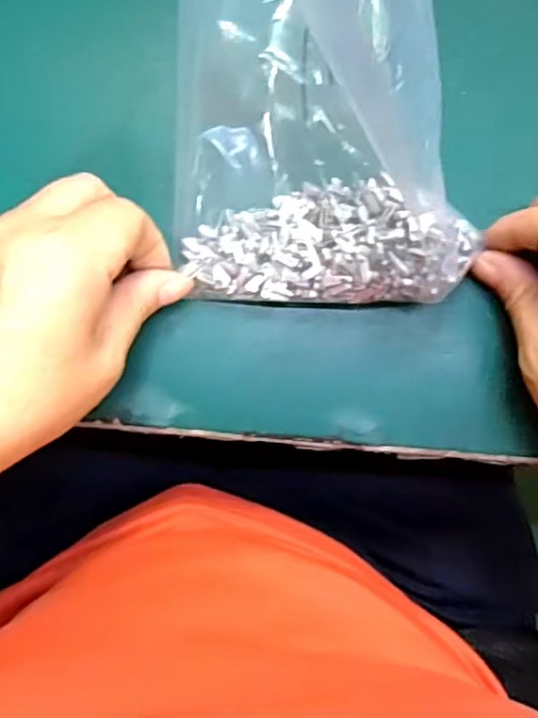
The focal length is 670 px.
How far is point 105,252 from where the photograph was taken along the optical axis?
0.706ft

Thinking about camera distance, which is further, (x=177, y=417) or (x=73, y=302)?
(x=177, y=417)

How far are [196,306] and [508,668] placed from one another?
25.7 centimetres

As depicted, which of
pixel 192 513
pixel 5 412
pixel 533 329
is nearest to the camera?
pixel 5 412

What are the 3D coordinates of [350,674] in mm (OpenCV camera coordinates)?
(26, 100, 225)

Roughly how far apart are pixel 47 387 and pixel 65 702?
87 mm

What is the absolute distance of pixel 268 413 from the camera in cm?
28.0

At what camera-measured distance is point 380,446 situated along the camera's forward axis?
281 mm

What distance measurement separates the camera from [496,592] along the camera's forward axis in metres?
0.365

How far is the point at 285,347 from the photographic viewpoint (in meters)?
0.283

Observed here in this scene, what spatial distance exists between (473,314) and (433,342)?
21mm

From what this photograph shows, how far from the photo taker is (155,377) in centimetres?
27.6

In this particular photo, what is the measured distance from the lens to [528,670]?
37.1 cm

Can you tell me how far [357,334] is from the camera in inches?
11.17

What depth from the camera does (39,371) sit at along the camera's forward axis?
8.03 inches

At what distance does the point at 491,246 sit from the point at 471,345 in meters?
0.043

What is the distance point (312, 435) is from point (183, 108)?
5.49 inches

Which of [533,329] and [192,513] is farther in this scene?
[192,513]

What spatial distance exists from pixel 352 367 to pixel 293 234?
6.1cm

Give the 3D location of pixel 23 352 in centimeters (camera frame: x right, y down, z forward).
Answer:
(-7.5, -0.2, 20.2)

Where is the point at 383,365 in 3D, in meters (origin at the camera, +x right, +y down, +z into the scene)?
(0.048, 0.002, 0.283)

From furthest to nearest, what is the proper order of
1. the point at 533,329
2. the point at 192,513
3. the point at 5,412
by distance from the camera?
the point at 192,513, the point at 533,329, the point at 5,412
